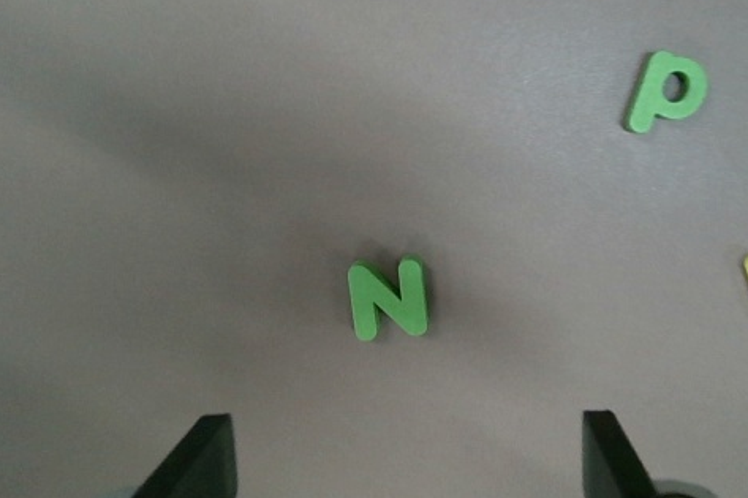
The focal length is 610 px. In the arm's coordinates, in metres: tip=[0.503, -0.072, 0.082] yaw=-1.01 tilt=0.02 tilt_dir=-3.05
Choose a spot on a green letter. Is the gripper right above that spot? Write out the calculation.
Green letter: pixel (652, 103)
Going straight down, the gripper lands at: (422, 322)
Gap right in the picture ≈ 0.090 m
Gap up in the picture ≈ 0.085 m
Picture right, in the arm's axes = (cos(yaw), sin(yaw)) = (cos(-1.01), sin(-1.01)) = (0.532, -0.847)
Picture up, in the arm's axes = (-sin(yaw), cos(yaw)) = (0.847, 0.532)
Move = gap right · picture right + gap up · picture up = 0.090 · (0.532, -0.847) + 0.085 · (0.847, 0.532) = (0.120, -0.031) m
New position = tip + move = (0.503, -0.072) + (0.120, -0.031) = (0.623, -0.103) m
Length of the move = √(0.120² + (-0.031)²) = 0.124 m
Lined up (within 0.02 m)? 0.124 ≥ 0.02, so no
